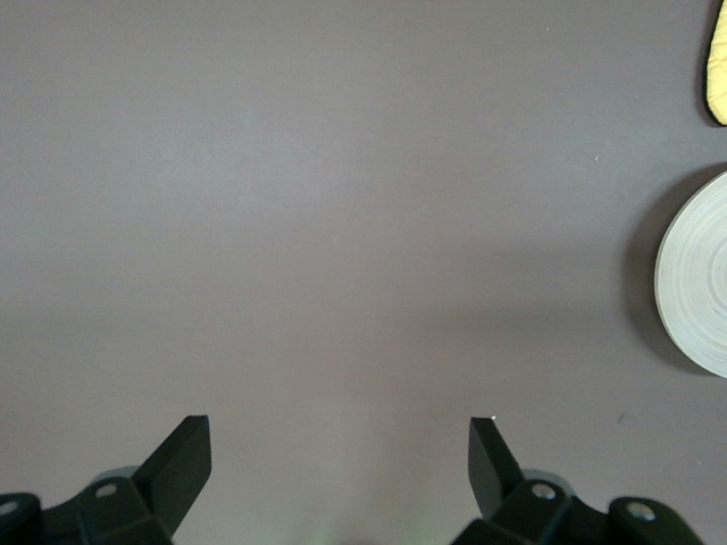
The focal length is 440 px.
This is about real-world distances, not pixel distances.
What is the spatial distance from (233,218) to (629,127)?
554 millimetres

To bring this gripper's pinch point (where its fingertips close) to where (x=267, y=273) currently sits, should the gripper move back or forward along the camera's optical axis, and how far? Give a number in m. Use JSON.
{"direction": "forward", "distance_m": 0.469}

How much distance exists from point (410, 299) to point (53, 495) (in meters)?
0.66

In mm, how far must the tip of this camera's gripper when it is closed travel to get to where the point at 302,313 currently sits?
484

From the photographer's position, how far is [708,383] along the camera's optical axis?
2.081 feet

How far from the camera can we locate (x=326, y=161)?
60.4 cm

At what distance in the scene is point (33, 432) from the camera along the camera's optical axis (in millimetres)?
692

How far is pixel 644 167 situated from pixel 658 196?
0.148ft

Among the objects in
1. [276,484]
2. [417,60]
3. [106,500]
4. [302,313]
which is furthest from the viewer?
[276,484]

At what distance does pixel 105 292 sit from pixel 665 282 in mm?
786

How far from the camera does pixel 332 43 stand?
1.903 feet

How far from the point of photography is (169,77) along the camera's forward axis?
59.6 centimetres

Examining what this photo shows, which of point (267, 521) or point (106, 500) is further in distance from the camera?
point (267, 521)

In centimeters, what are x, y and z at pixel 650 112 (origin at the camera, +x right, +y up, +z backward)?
(37.5, 21.8, -57.8)

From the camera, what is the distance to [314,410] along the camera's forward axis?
665 mm

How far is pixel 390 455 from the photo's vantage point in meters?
0.67

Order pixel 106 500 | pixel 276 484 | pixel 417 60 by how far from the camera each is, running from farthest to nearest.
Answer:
pixel 276 484, pixel 417 60, pixel 106 500

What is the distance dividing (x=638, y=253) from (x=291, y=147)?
504 mm

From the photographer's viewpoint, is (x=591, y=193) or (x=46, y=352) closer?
(x=591, y=193)

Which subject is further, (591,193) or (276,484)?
(276,484)

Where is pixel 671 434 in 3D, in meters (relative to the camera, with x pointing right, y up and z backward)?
(0.453, -0.233, -0.648)

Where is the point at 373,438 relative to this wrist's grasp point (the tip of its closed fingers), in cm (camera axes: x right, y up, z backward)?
(2.0, -18.3, -50.5)

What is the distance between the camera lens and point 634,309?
2.038 feet

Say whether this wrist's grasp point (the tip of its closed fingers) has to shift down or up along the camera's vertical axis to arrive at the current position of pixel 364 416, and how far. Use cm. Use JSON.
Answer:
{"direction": "down", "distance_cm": 14.7}

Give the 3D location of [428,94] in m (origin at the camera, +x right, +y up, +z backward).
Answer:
(0.082, 0.244, -0.585)

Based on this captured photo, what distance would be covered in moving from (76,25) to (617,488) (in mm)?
1022

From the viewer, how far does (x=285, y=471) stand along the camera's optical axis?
0.68 meters
